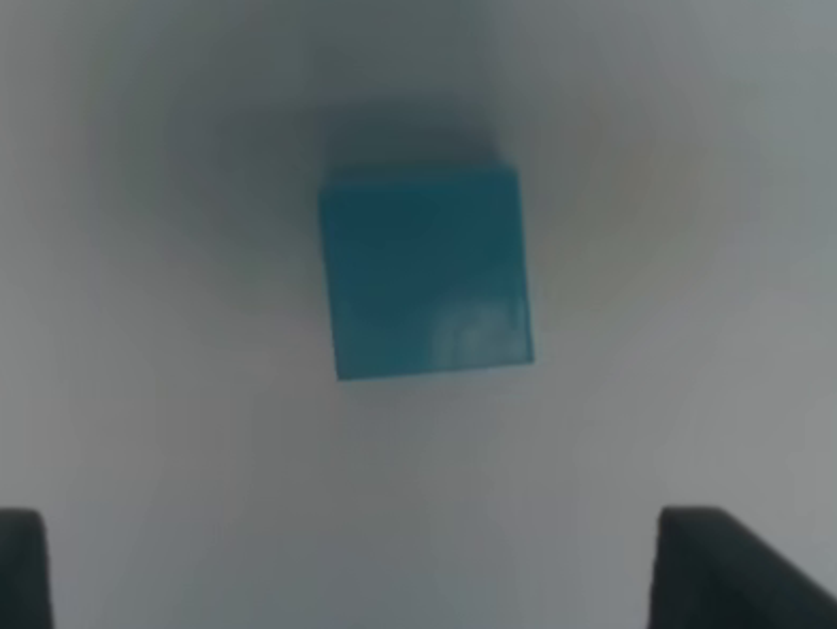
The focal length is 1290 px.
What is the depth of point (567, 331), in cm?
27.9
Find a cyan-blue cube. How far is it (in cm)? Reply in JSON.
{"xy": [424, 244], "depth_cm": 24.3}
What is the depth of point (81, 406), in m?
0.284
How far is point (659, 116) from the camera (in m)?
0.274
